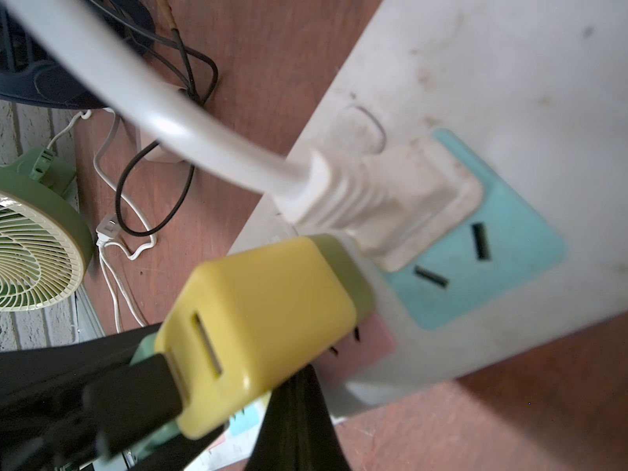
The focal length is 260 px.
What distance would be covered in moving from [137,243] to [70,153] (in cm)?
30.8

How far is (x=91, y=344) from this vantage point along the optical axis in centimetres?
11.1

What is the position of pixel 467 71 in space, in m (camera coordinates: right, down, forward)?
(0.035, -0.035, 0.062)

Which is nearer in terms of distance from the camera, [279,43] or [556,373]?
[556,373]

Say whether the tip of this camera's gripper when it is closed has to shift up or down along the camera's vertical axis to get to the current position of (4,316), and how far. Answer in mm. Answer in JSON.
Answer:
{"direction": "down", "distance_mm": 110}

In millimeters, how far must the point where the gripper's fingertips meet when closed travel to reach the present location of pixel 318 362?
10

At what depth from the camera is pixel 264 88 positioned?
5.07 inches

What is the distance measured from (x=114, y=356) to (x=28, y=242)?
38.7 cm

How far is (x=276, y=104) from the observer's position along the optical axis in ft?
0.413

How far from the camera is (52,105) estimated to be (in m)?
0.189

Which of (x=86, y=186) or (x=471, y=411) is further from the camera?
(x=86, y=186)

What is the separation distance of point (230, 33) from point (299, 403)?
0.163 meters

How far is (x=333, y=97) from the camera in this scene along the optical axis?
89 mm

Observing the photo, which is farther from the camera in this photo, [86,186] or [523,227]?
[86,186]

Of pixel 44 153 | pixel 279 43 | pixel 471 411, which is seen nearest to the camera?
pixel 471 411

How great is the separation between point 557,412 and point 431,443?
0.044 metres

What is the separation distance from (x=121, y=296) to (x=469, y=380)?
1.340ft

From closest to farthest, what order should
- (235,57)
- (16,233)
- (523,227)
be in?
(523,227), (235,57), (16,233)

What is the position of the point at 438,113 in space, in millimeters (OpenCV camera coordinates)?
(31, -28, 67)

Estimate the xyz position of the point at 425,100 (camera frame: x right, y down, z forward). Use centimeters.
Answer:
(2.8, -3.2, 6.9)

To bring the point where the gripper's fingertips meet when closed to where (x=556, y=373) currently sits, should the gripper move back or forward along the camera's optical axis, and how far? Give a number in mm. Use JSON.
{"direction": "back", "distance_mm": 19}

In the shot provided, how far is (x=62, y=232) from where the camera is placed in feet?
1.152

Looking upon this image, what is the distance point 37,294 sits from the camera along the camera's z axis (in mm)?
408

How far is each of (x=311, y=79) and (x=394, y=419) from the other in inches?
5.45

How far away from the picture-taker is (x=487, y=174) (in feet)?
0.205

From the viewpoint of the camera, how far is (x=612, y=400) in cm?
7.1

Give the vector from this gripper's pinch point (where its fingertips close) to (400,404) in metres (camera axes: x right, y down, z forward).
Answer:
(0.039, 0.014, 0.014)
